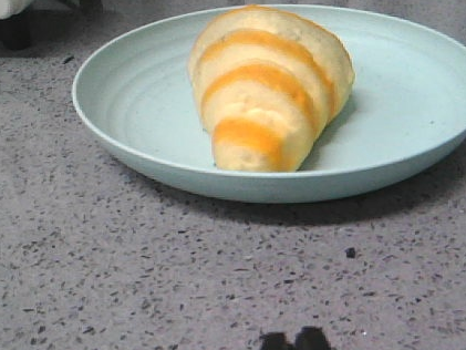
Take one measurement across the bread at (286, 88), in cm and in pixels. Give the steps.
True size ≈ 7.6 cm
Edge pixels: (193, 88), (351, 88)
Size in pixels = 351 − 193 = 158 px
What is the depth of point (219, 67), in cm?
24.4
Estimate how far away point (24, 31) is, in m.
0.356
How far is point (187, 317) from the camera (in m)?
0.176
